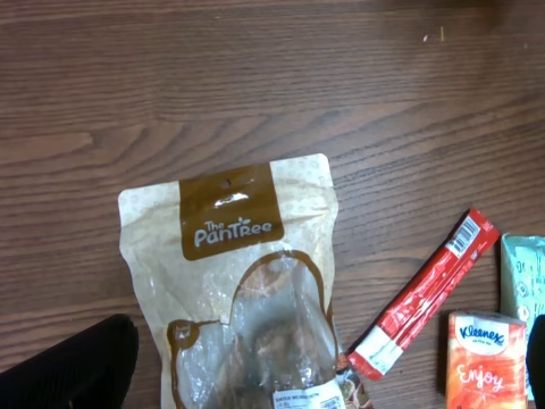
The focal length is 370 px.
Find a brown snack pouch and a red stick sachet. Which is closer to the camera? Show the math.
Brown snack pouch: pixel (226, 242), depth ≈ 25.3 cm
Red stick sachet: pixel (402, 319), depth ≈ 28.6 cm
Comparison: 25.3 < 28.6
Answer: brown snack pouch
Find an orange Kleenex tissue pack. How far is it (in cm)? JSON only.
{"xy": [486, 353], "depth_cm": 26.7}
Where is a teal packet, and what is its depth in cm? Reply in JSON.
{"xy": [544, 272], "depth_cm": 29.6}
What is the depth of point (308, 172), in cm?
28.8
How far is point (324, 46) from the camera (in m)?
0.304
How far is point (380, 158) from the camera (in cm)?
30.3
